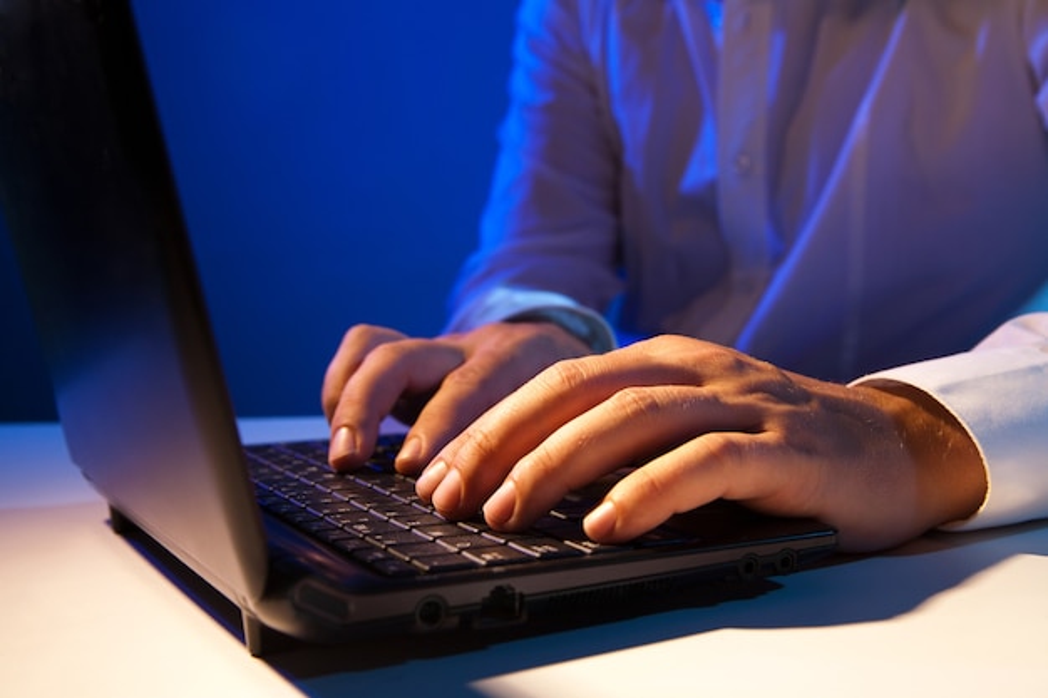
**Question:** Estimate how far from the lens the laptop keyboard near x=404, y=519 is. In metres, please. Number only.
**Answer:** 0.478

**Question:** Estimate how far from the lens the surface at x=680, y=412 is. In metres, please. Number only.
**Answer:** 0.490

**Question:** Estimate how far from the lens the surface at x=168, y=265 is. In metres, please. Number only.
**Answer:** 0.383

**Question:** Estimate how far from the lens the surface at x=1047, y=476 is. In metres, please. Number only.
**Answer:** 0.555

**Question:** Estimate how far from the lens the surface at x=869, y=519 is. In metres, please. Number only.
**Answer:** 0.516

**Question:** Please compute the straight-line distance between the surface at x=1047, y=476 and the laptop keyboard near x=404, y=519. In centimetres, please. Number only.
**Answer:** 24.1

